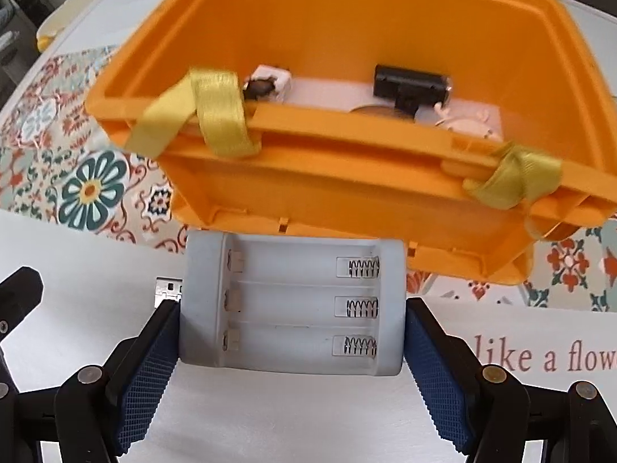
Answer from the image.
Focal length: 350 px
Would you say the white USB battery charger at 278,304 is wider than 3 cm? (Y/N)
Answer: Y
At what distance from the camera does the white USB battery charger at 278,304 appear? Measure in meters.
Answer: ~0.112 m
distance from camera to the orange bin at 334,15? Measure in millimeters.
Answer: ~256 mm
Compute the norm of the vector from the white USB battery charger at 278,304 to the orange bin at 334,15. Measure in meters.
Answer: ~0.245 m
